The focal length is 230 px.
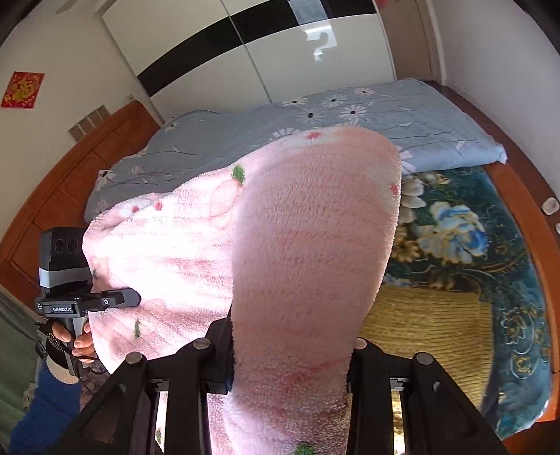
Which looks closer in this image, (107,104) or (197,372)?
(197,372)

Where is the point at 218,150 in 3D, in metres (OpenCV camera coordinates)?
(-0.347, -0.443, 1.206)

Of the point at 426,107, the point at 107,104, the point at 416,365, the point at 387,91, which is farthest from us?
the point at 107,104

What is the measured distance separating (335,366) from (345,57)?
6.669 feet

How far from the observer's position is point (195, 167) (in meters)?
1.15

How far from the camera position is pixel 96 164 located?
117.1 centimetres

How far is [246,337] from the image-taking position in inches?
3.15

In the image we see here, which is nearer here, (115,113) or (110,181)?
(110,181)

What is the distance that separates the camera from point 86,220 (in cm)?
103.9

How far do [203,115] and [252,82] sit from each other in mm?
523

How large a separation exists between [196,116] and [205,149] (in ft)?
1.85

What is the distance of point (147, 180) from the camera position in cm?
116.8

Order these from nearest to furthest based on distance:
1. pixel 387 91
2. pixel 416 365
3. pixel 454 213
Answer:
pixel 416 365
pixel 454 213
pixel 387 91

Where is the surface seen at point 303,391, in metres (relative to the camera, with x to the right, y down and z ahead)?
(0.009, 0.058, 0.065)

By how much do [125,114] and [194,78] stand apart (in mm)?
698

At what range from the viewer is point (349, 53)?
1372 millimetres

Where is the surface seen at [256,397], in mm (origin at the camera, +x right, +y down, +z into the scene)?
(-8, 61, 65)

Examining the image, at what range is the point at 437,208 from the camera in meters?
0.52

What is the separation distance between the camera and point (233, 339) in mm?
82

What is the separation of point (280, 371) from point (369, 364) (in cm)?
3.2

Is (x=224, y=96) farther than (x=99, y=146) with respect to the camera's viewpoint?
Yes

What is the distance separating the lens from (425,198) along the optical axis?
21.91 inches
